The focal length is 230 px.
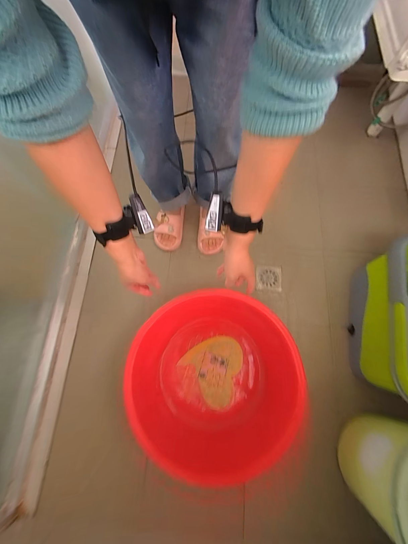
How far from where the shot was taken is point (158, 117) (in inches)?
17.72

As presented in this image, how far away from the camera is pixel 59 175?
0.931 ft

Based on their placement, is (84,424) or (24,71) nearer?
(24,71)

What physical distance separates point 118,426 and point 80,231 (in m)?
0.704

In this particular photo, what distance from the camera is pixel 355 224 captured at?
44.12 inches

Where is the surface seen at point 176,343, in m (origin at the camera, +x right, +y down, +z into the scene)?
(-0.094, 0.248, 0.779)

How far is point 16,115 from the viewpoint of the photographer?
21.6 centimetres

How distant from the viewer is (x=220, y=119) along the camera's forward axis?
0.441 meters

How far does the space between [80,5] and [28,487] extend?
3.631 ft

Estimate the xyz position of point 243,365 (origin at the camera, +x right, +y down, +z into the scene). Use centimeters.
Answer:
(13.0, 31.2, 75.0)

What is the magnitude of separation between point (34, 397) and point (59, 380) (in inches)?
2.87

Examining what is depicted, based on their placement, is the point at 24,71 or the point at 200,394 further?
the point at 200,394

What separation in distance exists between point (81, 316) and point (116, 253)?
519 mm

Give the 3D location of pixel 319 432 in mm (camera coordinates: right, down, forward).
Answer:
(349, 488, 685)

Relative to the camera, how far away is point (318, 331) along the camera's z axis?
2.616 ft

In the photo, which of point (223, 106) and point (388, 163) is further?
point (388, 163)

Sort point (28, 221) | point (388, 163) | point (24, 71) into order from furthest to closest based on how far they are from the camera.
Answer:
point (388, 163)
point (28, 221)
point (24, 71)

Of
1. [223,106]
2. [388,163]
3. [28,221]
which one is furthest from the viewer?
[388,163]

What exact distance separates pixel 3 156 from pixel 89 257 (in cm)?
37.3

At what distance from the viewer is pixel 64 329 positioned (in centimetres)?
77.2

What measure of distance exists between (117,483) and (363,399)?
30.54 inches

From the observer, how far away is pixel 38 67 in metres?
0.202

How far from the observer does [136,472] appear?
2.274 feet
